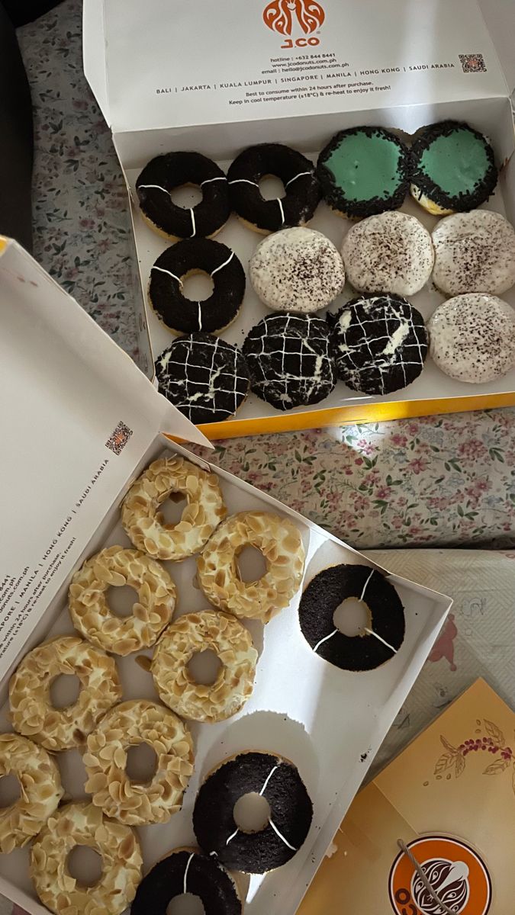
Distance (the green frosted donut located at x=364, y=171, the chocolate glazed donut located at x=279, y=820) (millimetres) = 516
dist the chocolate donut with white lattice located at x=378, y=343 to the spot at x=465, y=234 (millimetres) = 126
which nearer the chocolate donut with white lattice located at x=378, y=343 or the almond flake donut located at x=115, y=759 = almond flake donut
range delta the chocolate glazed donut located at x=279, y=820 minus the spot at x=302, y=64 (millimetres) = -129
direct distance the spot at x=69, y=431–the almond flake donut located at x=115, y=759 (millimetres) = 226
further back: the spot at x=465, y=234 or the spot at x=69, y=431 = spot at x=465, y=234
